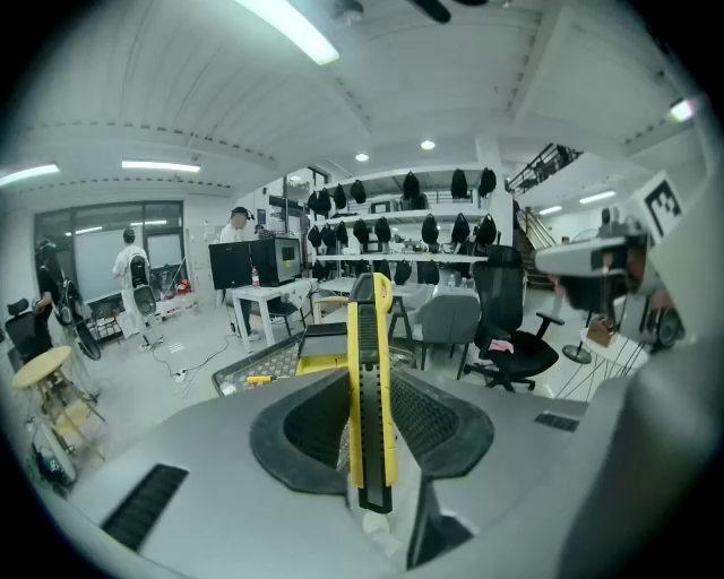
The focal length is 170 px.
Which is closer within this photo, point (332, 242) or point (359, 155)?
point (332, 242)

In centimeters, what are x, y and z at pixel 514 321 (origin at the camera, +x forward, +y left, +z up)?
(103.9, -112.7, -25.7)

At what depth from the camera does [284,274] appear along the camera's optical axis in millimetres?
1624

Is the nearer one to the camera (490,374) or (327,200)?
(490,374)

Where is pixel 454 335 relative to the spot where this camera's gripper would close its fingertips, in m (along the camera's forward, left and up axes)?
(1.022, -0.637, -0.291)

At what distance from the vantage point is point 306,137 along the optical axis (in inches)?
77.66

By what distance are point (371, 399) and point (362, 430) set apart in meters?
0.022

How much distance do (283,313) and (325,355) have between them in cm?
141.9

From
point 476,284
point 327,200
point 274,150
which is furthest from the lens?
point 274,150

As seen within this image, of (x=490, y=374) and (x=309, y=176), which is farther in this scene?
(x=309, y=176)

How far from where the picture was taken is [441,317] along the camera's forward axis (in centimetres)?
109.4

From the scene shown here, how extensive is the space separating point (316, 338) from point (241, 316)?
4.733ft

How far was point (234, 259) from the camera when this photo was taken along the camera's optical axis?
145.9 centimetres

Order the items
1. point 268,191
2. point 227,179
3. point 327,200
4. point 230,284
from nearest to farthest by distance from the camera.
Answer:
point 230,284 < point 327,200 < point 227,179 < point 268,191

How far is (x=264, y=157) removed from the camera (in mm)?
2300

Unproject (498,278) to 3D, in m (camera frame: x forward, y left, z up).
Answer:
(1.099, -1.005, 0.069)

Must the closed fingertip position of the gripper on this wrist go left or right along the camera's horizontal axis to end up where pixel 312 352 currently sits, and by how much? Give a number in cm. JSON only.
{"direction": "left", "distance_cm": 21.5}

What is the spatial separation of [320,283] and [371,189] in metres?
1.365

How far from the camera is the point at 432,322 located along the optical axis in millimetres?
1131

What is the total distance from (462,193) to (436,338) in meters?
1.250

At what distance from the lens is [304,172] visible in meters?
5.831

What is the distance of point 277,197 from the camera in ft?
15.740

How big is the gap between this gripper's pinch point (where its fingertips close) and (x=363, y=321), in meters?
0.032

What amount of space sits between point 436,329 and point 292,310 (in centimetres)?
157.8

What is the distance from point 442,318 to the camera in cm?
109.6

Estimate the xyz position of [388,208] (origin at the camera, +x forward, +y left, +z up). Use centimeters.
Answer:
(168.9, -24.6, 83.5)

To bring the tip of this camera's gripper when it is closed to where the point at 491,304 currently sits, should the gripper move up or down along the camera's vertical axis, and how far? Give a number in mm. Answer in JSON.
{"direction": "down", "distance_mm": 69}
